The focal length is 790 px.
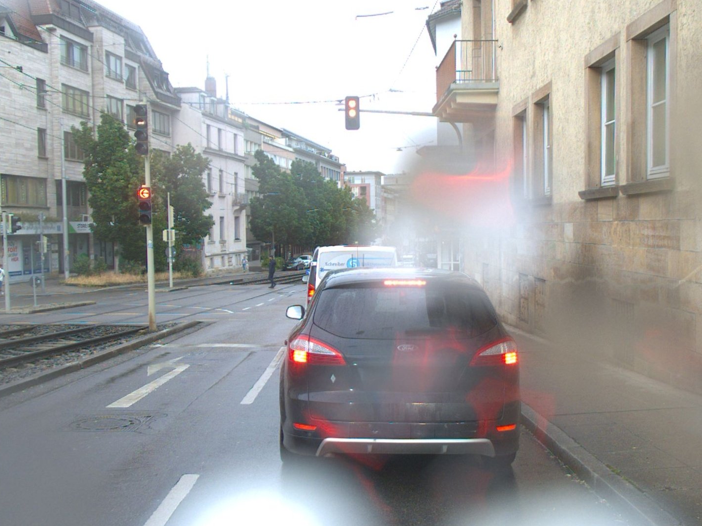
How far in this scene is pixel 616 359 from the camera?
10.8 metres

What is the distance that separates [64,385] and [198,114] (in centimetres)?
6396

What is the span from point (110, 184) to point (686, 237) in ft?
156

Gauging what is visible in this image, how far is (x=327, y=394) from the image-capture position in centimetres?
523

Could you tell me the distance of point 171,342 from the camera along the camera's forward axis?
15843mm

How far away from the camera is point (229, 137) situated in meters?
79.1

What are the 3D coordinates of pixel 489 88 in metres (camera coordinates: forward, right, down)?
(18.51, 3.24, -3.90)

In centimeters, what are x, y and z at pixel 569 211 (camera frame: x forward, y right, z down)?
(1288, 357, -80)

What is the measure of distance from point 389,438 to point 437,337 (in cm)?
69

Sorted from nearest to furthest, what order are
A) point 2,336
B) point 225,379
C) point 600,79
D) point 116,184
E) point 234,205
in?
point 225,379
point 600,79
point 2,336
point 116,184
point 234,205

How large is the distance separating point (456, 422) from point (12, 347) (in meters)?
13.7

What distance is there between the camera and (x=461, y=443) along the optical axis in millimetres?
5197

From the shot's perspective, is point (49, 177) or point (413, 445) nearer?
point (413, 445)

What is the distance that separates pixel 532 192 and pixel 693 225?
7.34 m

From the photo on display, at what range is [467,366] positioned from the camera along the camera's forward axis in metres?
5.20

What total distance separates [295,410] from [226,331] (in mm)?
13517

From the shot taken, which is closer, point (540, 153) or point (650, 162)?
point (650, 162)

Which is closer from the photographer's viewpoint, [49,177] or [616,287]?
[616,287]

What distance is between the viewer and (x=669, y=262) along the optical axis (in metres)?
8.91

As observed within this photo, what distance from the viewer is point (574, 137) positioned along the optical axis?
492 inches

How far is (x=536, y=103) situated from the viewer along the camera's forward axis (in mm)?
15110

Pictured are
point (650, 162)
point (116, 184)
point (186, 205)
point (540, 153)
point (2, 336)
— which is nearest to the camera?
point (650, 162)

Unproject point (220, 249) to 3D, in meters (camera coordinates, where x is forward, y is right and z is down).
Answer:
(76.20, -12.43, -1.24)
